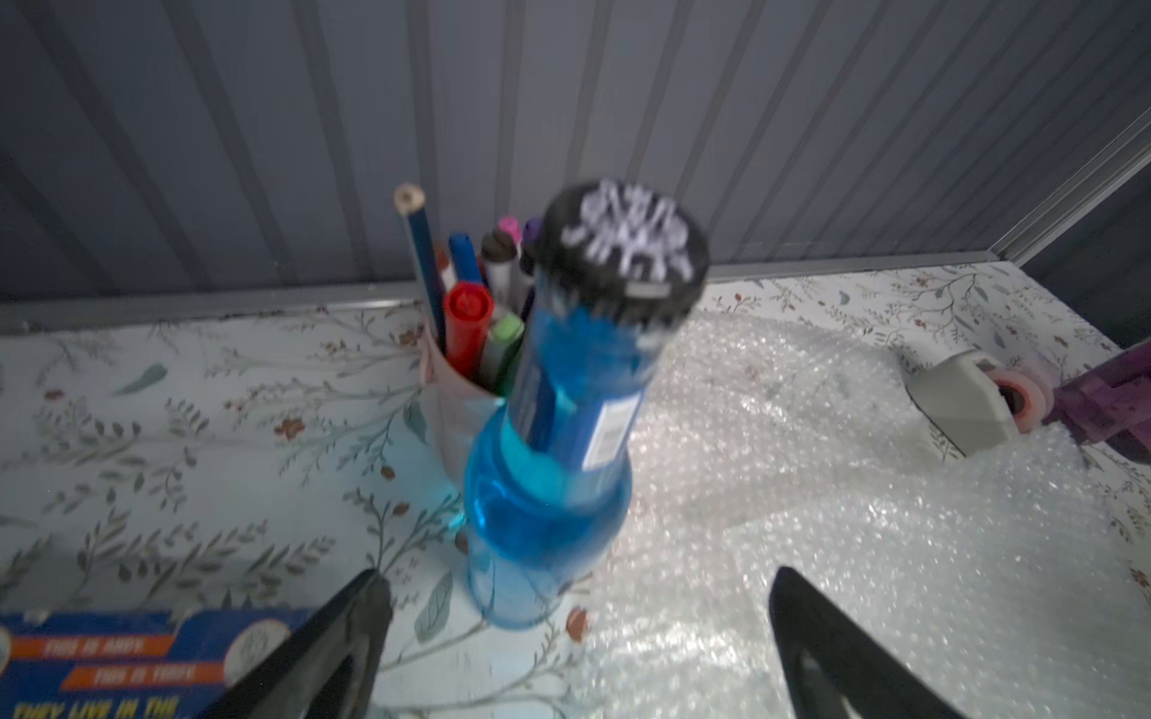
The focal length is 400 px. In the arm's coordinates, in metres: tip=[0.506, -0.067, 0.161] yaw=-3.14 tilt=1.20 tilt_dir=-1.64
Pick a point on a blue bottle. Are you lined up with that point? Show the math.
Blue bottle: pixel (621, 265)
Going straight down, the gripper lands at: (525, 666)
Error right in the picture: about -0.007 m (as if seen from straight overhead; perspective puts the point's pixel right of the landing spot)
Error up in the picture: about 0.020 m
Picture right, in the arm's axes = (cos(yaw), sin(yaw)) = (cos(-3.14), sin(-3.14)) = (-1.000, -0.002)
Picture up, in the arm's axes = (-sin(yaw), cos(yaw)) = (0.002, -1.000)
Move = error right * picture right + error up * picture up = -0.007 * (-1.000, -0.002) + 0.020 * (0.002, -1.000) = (0.007, -0.020) m
Target = tip + move = (0.506, -0.067) + (0.007, -0.020) = (0.513, -0.087) m
Distance to move = sqrt(0.007^2 + (-0.020)^2) = 0.021 m
Lined up (within 0.02 m)? 0.021 >= 0.02, so no
